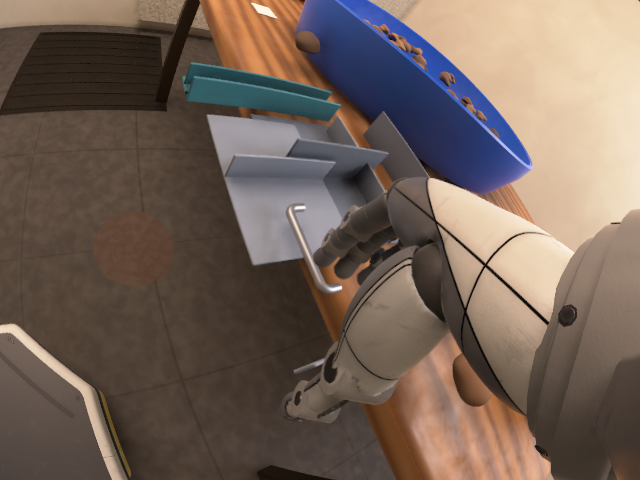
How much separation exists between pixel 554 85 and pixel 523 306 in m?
2.183

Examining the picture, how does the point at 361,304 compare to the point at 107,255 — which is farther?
the point at 107,255

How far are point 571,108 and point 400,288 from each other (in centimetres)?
211.8

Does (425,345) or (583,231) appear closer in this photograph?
(425,345)

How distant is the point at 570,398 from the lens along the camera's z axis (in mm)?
32

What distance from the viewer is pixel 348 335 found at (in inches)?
3.81

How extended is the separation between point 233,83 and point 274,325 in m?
0.847

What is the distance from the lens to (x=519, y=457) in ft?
0.949

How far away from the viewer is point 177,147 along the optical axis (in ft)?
3.878

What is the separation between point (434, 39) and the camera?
196.5 centimetres

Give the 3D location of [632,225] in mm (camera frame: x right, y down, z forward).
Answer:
(56, -3, 35)

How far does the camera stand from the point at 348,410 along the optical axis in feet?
3.204

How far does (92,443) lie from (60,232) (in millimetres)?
682

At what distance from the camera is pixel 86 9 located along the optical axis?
1153 mm

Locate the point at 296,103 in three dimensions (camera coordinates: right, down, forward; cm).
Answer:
(-3.2, -18.3, 38.5)

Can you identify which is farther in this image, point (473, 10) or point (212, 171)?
point (473, 10)

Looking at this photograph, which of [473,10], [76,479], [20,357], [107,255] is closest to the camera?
[76,479]

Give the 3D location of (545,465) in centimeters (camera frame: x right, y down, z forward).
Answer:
(36.7, 36.7, 30.8)

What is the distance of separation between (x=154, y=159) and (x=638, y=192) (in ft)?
8.133

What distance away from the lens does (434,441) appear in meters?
0.244

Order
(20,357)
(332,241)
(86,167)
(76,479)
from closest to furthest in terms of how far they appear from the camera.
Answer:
1. (332,241)
2. (76,479)
3. (20,357)
4. (86,167)

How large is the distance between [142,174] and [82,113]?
467 mm

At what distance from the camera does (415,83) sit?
0.429 metres
